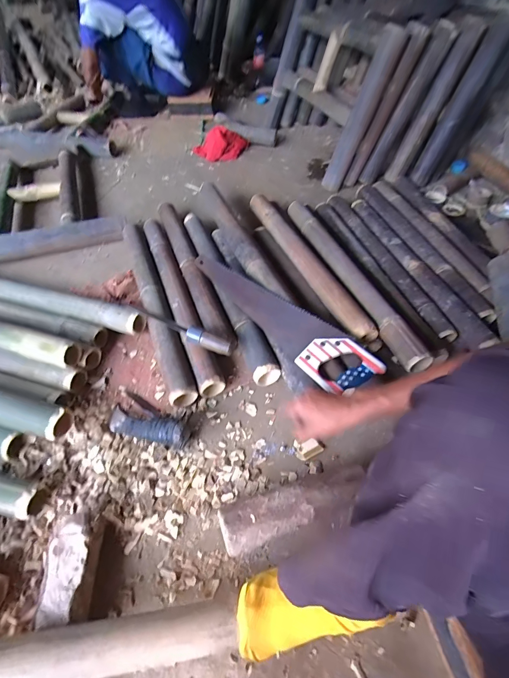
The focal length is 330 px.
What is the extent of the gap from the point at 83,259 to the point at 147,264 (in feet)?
0.928

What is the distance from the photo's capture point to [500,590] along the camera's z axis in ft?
0.574

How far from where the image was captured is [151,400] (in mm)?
713

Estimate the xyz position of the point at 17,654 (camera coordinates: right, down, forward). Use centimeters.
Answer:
(-28.6, 38.1, 39.6)

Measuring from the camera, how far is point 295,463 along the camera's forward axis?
632mm

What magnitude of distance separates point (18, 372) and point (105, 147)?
1.105 meters

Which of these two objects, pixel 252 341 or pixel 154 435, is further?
pixel 252 341

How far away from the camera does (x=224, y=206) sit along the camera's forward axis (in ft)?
3.306

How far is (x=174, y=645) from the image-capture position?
0.420m

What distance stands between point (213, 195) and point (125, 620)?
1.080 metres

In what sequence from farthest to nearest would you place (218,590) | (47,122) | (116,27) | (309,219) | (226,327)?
(47,122)
(116,27)
(309,219)
(226,327)
(218,590)

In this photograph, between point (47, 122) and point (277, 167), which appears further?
point (47, 122)

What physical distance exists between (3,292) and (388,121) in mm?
1223

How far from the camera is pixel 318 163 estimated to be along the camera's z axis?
1356mm

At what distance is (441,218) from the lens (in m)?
1.008

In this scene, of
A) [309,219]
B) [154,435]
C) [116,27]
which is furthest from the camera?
[116,27]

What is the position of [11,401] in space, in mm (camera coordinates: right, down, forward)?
(-452, 117, 610)

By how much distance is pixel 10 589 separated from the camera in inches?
19.81

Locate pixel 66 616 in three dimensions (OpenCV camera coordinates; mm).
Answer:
(-259, 381, 450)

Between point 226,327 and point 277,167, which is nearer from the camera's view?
point 226,327

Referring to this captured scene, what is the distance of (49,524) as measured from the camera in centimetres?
56.5

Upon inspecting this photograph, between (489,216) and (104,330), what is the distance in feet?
3.675

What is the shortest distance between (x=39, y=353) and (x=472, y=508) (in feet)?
2.460
